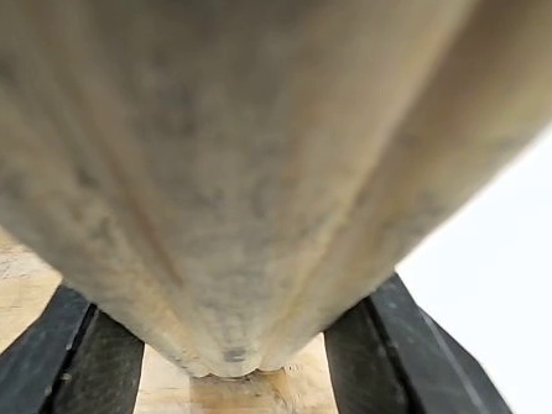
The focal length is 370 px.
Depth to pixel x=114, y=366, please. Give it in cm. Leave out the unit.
6.6

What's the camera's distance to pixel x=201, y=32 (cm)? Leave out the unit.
3.6

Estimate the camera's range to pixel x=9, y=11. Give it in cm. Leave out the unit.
3.3

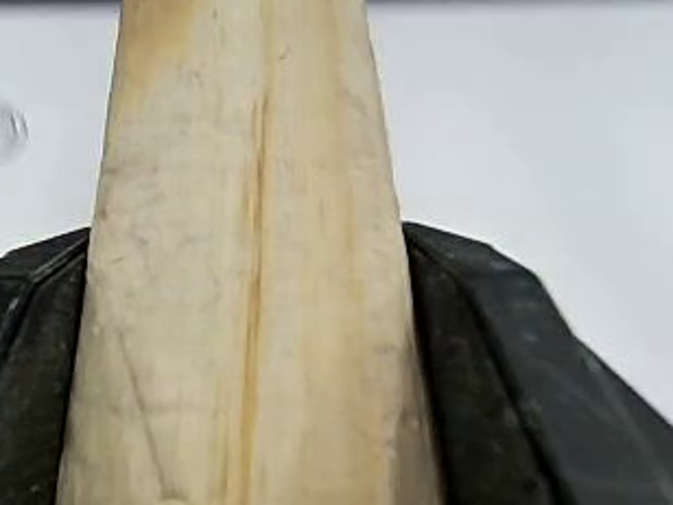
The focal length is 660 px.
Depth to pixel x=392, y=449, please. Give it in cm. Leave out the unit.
7.3

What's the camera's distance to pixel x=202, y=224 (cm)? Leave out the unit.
8.3

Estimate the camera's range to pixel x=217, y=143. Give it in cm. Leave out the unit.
8.7

